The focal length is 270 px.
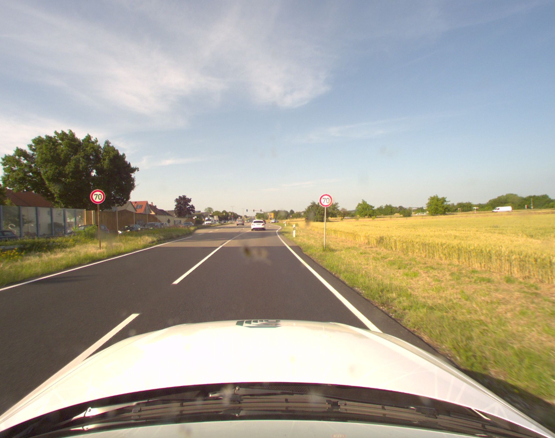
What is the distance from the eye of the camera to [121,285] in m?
6.12

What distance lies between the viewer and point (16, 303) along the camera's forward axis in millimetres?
4655

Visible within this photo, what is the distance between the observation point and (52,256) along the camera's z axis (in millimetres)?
9433

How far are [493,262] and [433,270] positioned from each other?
7.14 ft

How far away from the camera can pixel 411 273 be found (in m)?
7.27

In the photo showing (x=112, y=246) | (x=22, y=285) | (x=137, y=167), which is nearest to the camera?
(x=22, y=285)

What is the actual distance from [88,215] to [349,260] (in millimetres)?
36613

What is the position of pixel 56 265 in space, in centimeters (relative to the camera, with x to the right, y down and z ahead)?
(-707, 148, 806)

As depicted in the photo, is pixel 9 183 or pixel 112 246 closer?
pixel 112 246

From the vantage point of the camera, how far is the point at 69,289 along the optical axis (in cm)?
563

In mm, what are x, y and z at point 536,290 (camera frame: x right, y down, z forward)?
(5337, 1477, 6162)

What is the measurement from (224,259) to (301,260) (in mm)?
2841

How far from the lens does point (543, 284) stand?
22.0ft

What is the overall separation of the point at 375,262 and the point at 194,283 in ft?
18.7

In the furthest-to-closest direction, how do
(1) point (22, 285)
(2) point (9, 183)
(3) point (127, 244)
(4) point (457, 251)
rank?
1. (2) point (9, 183)
2. (3) point (127, 244)
3. (4) point (457, 251)
4. (1) point (22, 285)

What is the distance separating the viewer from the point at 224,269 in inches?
324

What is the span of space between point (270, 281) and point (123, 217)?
43.4 m

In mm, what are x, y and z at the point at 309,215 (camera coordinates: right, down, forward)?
(7666, -889, 70254)

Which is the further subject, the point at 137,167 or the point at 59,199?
the point at 137,167

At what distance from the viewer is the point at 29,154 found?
111 feet

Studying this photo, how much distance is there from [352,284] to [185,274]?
4.38m

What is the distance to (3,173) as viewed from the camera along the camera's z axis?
32735 mm

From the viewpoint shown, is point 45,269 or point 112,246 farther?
point 112,246
